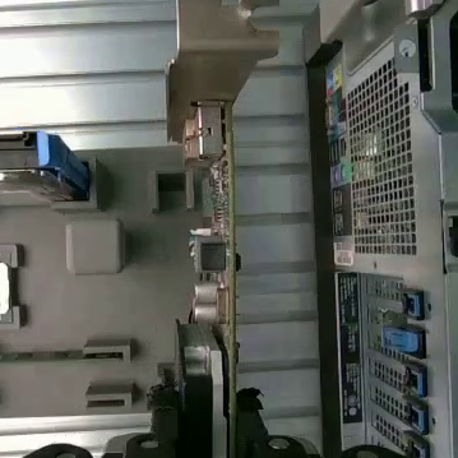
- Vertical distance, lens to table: 40.1 centimeters.
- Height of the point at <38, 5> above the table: 0.0 centimeters.
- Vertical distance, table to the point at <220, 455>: 27.0 centimeters.
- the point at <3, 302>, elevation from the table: 2.3 centimeters.
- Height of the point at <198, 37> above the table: 28.2 centimeters.
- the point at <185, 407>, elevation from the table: 26.8 centimeters.
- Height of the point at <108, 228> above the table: 14.4 centimeters.
